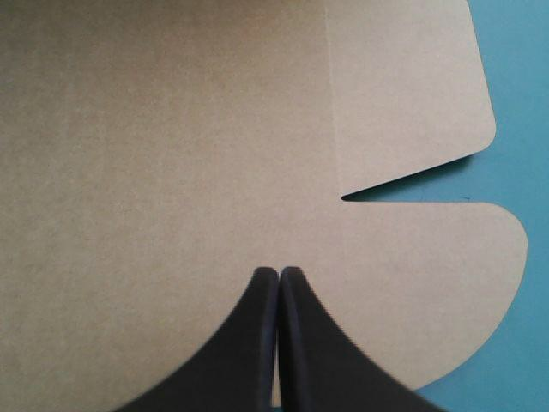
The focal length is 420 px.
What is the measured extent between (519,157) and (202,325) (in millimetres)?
211

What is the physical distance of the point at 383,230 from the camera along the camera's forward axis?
238 millimetres

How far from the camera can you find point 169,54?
0.867 ft

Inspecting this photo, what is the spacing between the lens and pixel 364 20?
297mm

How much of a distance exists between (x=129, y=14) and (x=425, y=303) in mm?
246

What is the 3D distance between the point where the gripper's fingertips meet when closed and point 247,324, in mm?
37

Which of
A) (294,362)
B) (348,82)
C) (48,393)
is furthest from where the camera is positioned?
(348,82)

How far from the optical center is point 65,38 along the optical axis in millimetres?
261

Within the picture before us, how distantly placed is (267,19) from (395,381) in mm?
258

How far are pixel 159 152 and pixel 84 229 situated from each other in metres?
0.06

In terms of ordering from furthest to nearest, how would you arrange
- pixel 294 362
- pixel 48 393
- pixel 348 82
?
pixel 348 82, pixel 48 393, pixel 294 362

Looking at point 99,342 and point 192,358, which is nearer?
point 192,358

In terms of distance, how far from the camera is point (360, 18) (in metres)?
0.30

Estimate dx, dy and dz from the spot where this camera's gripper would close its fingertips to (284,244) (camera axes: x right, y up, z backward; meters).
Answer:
(0.005, 0.000, -0.108)

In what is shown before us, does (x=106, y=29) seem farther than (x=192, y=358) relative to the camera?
Yes

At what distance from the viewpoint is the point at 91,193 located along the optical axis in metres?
0.23

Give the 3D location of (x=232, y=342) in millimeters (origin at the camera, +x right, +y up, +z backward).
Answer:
(-8, -29, -80)

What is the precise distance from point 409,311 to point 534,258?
0.08m

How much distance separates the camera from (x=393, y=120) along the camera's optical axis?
0.875 feet

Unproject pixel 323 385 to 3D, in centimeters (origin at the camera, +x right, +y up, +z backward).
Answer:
(0.8, -3.1, -6.6)

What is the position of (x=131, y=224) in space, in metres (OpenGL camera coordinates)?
(-0.076, -0.021, -0.228)

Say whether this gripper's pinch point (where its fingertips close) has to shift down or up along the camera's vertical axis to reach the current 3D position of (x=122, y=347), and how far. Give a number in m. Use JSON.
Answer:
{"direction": "down", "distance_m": 0.046}

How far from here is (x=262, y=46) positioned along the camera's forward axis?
0.901 feet

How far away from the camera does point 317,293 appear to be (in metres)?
0.22

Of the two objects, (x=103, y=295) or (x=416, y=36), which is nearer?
(x=103, y=295)

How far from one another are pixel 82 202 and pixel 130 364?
0.287 ft

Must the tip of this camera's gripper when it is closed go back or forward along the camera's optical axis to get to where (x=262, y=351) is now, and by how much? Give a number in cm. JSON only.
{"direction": "back", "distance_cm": 4.5}
